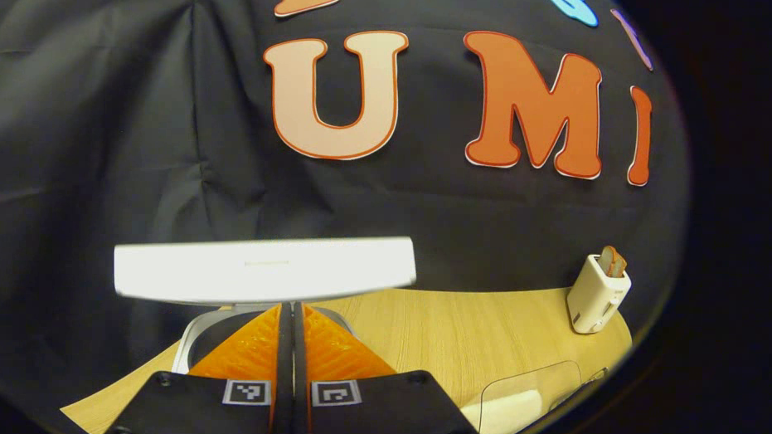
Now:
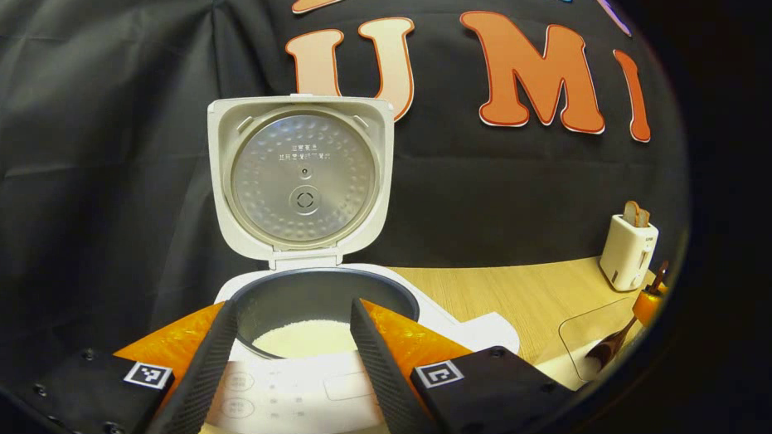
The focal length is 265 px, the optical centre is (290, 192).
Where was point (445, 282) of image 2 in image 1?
[409, 302]
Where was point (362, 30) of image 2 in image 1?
[349, 43]
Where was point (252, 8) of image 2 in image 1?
[235, 6]
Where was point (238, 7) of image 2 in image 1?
[220, 4]
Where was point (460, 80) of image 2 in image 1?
[451, 112]
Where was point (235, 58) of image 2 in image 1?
[212, 61]
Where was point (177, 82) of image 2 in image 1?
[149, 89]
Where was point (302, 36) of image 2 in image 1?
[282, 45]
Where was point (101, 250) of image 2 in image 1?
[78, 267]
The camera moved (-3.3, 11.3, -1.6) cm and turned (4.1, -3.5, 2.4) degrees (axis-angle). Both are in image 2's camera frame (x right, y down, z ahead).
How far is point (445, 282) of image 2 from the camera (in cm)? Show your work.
Match in image 1: (409, 302)
Lens distortion: too large to triangulate
Estimated depth: about 54.6 cm
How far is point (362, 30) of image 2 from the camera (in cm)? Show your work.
Match in image 1: (349, 43)
Lens distortion: too large to triangulate
Estimated depth: about 53.6 cm
